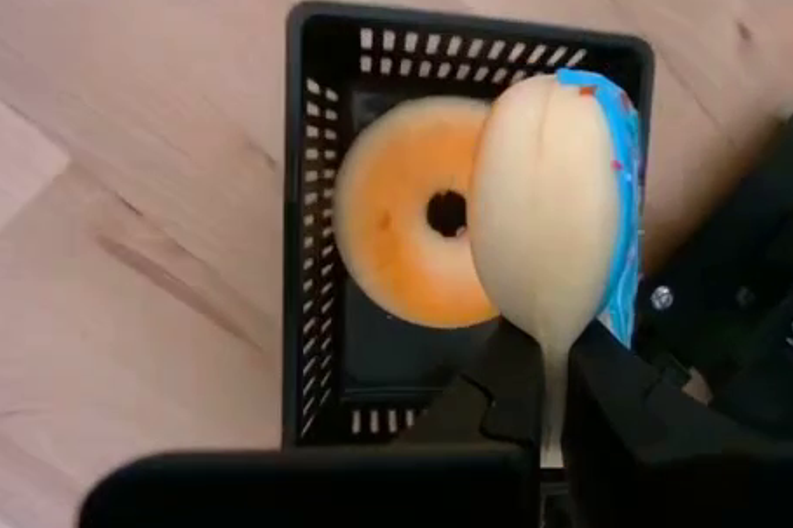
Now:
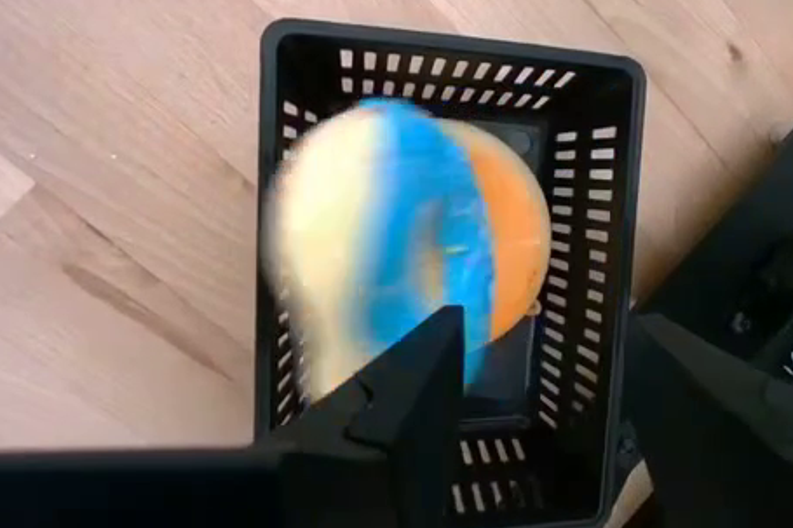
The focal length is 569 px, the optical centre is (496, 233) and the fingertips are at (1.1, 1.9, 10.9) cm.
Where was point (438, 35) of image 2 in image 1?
[457, 16]
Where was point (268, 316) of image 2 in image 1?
[295, 284]
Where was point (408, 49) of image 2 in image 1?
[427, 29]
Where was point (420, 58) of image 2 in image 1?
[437, 37]
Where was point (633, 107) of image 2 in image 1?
[642, 85]
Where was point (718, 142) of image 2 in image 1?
[726, 119]
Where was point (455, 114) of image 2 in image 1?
[468, 92]
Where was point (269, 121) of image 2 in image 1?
[295, 98]
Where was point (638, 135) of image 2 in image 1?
[647, 113]
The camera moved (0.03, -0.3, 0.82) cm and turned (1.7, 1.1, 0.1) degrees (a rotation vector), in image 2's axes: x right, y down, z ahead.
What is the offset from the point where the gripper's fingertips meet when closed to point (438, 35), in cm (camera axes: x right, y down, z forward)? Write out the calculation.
In image 1: (457, 16)
Lens distortion: small
With the camera's turn undone = (457, 16) rotated by (-1.7, -1.1, -0.1) degrees = (446, 35)
Disparity in x = 446 − 438 = 8 px, too small to triangulate
Depth by eye ≈ 16.2 cm
Right of the camera = (x − centre x) × depth ÷ focal length = (438 − 496) × 16.2 ÷ 569 = -1.7 cm
Down from the camera = (y − centre y) × depth ÷ focal length = (35 − 233) × 16.2 ÷ 569 = -5.6 cm
From the fingertips = (right, down, depth) − fingertips = (-1.7, -5.6, 16.2) − (1.1, 1.9, 10.9) = (-2.8, -7.5, 5.3) cm
Is that point where the fingertips would close? no
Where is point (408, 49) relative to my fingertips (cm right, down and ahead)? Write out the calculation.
In image 1: (427, 29)
Lens distortion: small
With the camera's turn undone = (427, 29) rotated by (-1.7, -1.1, -0.1) degrees = (416, 48)
Disparity in x = 416 − 408 = 8 px, too small to triangulate
Depth by eye ≈ 16.2 cm
Right of the camera = (x − centre x) × depth ÷ focal length = (408 − 496) × 16.2 ÷ 569 = -2.5 cm
Down from the camera = (y − centre y) × depth ÷ focal length = (49 − 233) × 16.2 ÷ 569 = -5.2 cm
From the fingertips = (right, down, depth) − fingertips = (-2.5, -5.2, 16.2) − (1.1, 1.9, 10.9) = (-3.6, -7.1, 5.3) cm
Is that point where the fingertips would close? no
